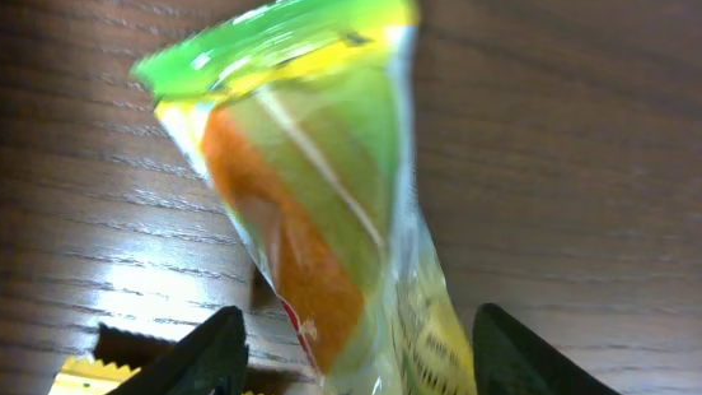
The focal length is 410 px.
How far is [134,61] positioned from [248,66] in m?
0.03

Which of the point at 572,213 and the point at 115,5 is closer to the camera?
the point at 115,5

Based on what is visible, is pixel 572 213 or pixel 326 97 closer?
pixel 326 97

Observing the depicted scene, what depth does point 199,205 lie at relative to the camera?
0.329 ft

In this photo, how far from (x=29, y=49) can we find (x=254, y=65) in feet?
0.17

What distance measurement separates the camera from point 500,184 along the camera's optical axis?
108mm

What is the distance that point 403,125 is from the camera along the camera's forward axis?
9.6 cm

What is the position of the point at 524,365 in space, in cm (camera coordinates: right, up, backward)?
(2.8, -2.7, -6.7)

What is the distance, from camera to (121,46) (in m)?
0.09

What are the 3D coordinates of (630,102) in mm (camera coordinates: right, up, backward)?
(74, 25, -108)

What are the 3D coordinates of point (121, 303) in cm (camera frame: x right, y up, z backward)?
(-5.7, -2.6, -10.2)

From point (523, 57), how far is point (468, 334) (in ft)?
0.24

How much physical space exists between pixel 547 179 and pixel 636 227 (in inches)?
1.24

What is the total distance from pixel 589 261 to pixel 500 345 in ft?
0.18

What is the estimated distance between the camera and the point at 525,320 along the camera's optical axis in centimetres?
11.6

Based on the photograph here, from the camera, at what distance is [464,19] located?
0.10 meters

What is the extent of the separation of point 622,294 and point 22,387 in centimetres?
16.1

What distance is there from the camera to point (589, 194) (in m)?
0.11

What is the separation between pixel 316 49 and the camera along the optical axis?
0.09 m

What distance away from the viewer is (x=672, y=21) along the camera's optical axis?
4.13 inches
